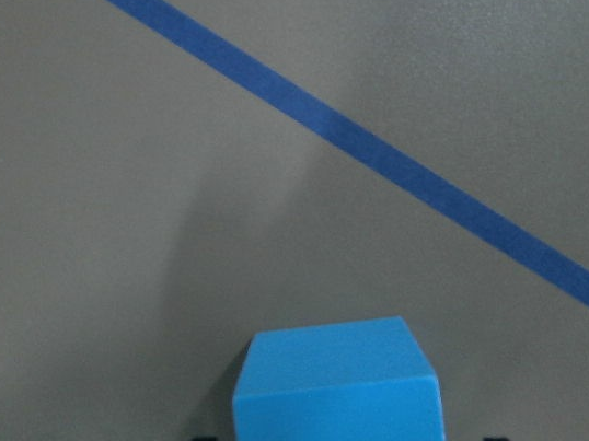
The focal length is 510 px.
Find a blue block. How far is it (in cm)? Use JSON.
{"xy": [350, 381], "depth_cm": 12.5}
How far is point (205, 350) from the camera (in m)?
0.17
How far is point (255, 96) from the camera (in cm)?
16.9
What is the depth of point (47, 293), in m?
0.17
